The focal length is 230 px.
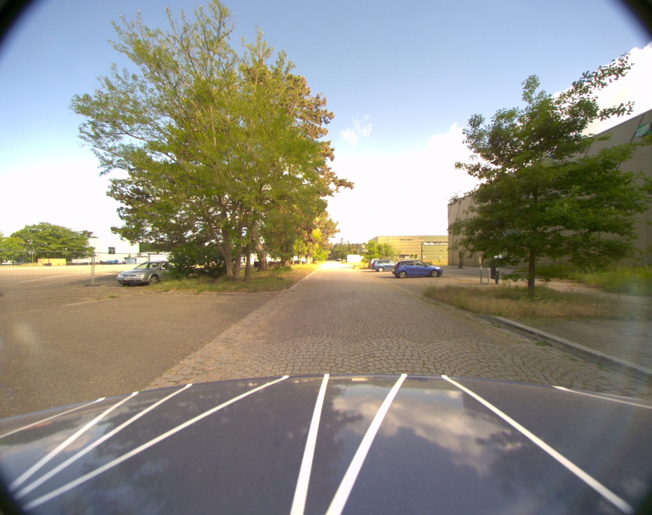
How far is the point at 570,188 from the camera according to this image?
656 cm

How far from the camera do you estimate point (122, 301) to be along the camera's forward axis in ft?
31.6

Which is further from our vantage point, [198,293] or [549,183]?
[198,293]

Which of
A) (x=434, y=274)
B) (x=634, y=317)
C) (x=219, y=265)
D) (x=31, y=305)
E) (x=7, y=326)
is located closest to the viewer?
(x=634, y=317)

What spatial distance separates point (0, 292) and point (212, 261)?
1058 cm

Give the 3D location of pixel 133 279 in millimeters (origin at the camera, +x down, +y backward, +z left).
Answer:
(1065, -12693, 10755)

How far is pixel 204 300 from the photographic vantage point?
9.53 m

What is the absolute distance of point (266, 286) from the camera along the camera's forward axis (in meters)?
12.4

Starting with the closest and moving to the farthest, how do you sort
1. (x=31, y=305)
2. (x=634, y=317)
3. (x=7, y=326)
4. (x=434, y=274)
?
(x=634, y=317) → (x=7, y=326) → (x=31, y=305) → (x=434, y=274)

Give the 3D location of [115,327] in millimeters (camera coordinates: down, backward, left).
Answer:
(1680, -5691, 5264)

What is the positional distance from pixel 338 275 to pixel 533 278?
15.2 m

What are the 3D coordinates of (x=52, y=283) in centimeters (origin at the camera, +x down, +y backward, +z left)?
(165, -1631, 1960)

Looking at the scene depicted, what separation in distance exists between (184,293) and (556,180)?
13790 millimetres

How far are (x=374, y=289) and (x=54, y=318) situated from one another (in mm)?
12014

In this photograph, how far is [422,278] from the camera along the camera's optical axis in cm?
1878

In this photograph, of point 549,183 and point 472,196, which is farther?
point 472,196

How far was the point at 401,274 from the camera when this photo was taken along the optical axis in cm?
1869

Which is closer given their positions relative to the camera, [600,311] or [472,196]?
[600,311]

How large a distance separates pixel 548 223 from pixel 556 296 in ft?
15.8

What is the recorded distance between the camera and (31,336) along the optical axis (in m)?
5.09

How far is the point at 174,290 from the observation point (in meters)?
10.9

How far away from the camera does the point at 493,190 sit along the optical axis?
7353 millimetres

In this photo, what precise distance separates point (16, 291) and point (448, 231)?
848 inches
